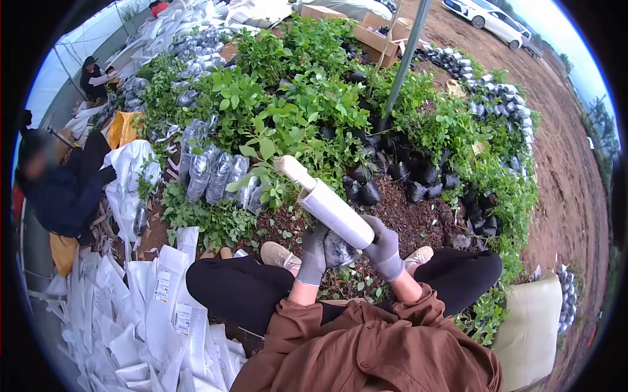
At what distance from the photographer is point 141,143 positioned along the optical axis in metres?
0.685

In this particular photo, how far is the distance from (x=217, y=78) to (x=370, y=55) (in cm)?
139.8

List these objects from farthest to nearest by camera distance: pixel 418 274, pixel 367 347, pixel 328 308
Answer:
1. pixel 418 274
2. pixel 328 308
3. pixel 367 347

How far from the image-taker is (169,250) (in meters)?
0.580

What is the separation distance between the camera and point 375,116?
86.7 cm

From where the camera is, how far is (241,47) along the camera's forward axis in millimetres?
668

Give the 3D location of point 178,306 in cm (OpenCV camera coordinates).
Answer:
(-50.5, 37.4, 51.2)

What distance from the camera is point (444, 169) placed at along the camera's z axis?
87.2 centimetres

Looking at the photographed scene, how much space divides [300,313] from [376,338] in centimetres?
16.9

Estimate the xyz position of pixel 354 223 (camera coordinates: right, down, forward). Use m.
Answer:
(0.060, 0.036, 0.345)

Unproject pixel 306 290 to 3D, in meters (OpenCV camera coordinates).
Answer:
(-0.028, 0.185, 0.394)

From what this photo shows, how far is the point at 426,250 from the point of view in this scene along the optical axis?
775mm

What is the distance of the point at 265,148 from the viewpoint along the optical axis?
36.2 centimetres

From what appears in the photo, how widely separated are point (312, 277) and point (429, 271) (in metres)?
0.468

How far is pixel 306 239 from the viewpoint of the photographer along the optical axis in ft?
1.417

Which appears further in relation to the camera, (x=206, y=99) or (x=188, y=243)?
(x=206, y=99)

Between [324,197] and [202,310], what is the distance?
2.018 ft

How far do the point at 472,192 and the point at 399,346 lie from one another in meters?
1.073

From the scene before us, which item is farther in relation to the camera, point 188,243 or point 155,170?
point 155,170

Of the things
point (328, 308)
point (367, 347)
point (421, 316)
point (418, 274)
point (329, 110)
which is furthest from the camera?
point (329, 110)

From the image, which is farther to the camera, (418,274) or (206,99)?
(206,99)

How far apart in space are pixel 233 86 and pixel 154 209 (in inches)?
28.40

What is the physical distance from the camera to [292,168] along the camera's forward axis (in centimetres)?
28.6
